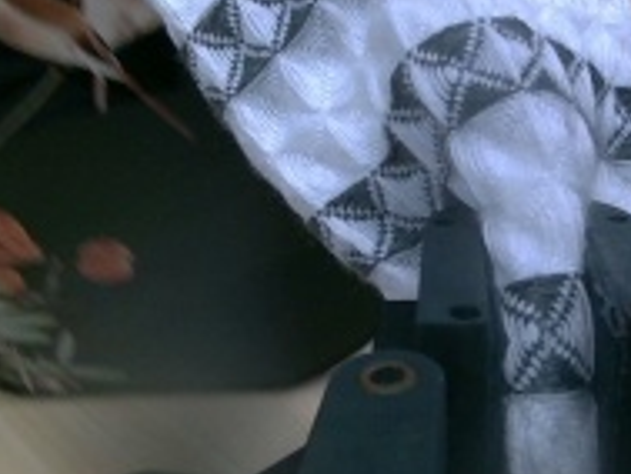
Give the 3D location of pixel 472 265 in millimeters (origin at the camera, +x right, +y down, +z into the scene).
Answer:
(18, 3, 81)

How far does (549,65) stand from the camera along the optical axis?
0.090m

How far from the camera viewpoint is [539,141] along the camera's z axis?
88 millimetres

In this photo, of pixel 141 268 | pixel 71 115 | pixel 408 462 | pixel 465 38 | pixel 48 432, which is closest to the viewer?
pixel 408 462

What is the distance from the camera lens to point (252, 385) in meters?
0.296

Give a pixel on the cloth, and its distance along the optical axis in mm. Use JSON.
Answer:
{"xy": [425, 71], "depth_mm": 93}

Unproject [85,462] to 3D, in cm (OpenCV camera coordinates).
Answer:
(-8.0, 8.1, 28.5)

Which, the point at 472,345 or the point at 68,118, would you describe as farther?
the point at 68,118

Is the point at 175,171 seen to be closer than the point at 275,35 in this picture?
No

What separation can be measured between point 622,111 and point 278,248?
0.142 m

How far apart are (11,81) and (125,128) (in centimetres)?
2.7

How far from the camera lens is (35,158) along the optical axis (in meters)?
0.206

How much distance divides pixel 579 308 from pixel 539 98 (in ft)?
0.089

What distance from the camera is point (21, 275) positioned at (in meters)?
0.242

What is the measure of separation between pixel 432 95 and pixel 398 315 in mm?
29

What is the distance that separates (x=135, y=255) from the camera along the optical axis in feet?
0.768

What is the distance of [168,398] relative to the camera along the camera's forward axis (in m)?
0.296

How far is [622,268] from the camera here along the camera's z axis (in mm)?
78
